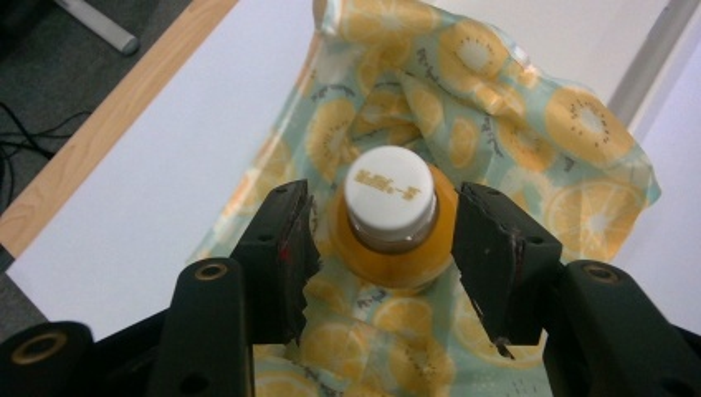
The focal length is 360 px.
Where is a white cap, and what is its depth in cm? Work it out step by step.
Position in the image: (391, 197)
Edge pixels: (382, 148), (397, 248)
Apparent span = sqrt((397 - 382)^2 + (248 - 148)^2) = 101 px
Real span: about 3.5 cm
Distance = focal length * real span / apparent span = 360 * 3.5 / 101 = 12.5 cm
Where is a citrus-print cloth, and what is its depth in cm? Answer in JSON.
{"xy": [419, 80], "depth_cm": 23.2}
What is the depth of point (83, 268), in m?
0.32
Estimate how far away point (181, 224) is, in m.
0.31
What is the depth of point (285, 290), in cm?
7.8
